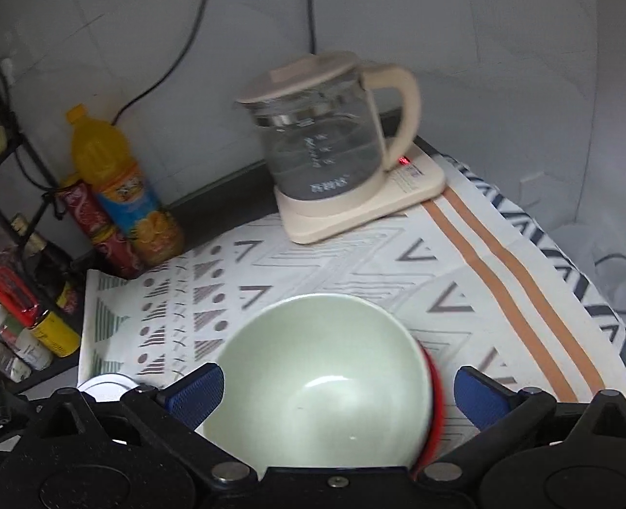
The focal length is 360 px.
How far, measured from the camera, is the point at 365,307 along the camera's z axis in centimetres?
23.5

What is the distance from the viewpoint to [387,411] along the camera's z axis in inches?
9.55

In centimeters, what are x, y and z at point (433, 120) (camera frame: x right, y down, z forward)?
(21.2, -24.6, 59.6)

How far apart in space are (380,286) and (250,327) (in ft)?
0.547

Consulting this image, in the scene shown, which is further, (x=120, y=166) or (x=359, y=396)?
(x=120, y=166)

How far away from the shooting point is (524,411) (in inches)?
2.78

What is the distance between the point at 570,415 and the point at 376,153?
0.388 m

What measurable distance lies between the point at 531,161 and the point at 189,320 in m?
0.780

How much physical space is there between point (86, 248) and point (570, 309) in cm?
67.7

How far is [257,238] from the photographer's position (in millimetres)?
489

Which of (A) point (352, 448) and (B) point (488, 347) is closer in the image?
(A) point (352, 448)

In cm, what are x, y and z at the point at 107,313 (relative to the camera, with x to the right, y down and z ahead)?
(-30.5, 8.1, 46.8)

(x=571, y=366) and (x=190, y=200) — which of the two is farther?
(x=190, y=200)

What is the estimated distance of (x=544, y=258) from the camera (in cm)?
32.0

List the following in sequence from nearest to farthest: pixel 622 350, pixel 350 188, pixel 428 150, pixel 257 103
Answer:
pixel 622 350
pixel 257 103
pixel 350 188
pixel 428 150

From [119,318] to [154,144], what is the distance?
265 mm

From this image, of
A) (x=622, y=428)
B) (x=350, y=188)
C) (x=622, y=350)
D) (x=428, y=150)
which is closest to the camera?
(x=622, y=428)

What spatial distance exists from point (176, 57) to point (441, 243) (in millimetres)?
431

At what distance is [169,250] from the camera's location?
0.521 m

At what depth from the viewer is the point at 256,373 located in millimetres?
257

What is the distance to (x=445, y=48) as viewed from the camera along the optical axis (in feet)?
1.672

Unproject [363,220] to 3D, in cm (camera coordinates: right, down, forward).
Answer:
(6.0, -4.1, 43.3)

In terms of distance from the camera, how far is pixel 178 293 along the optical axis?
0.470 metres
